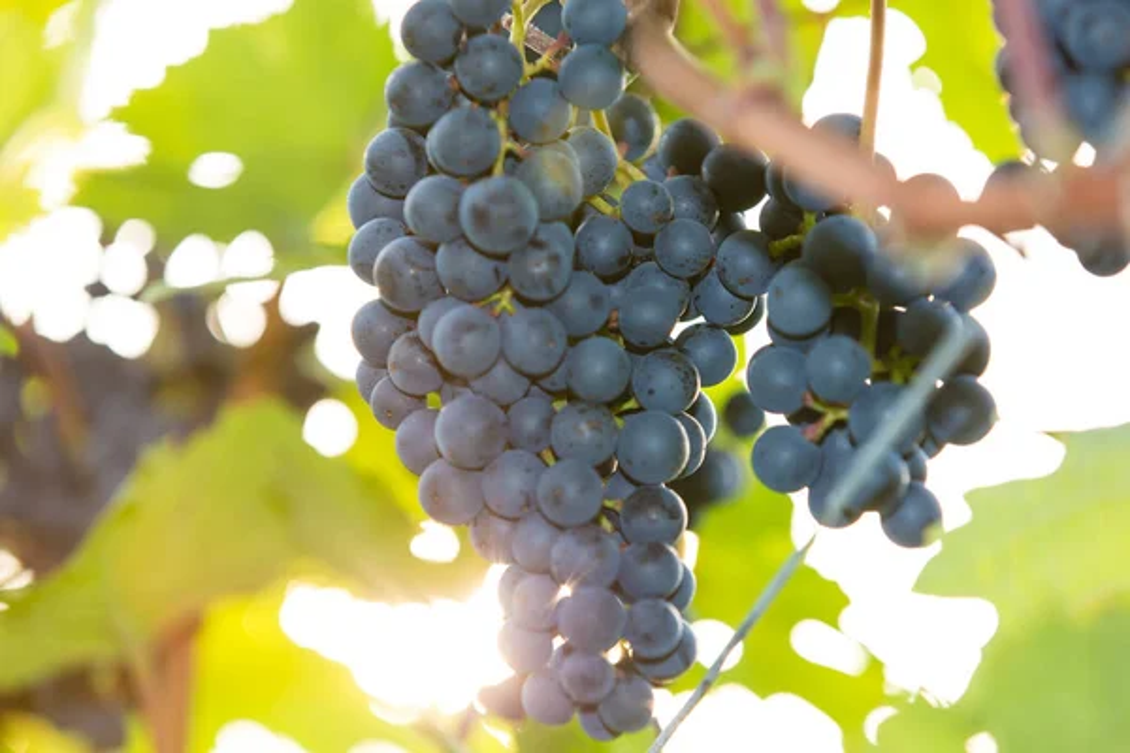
Query: Compared to 3.5 cm, is the single grape seen at x=498, y=215 wider? Return JSON.
Result: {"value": false}
Query: longest dimension the bunch of grapes seen at x=854, y=352
Answer in cm. No need to be exact. Return JSON.
Result: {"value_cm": 9}
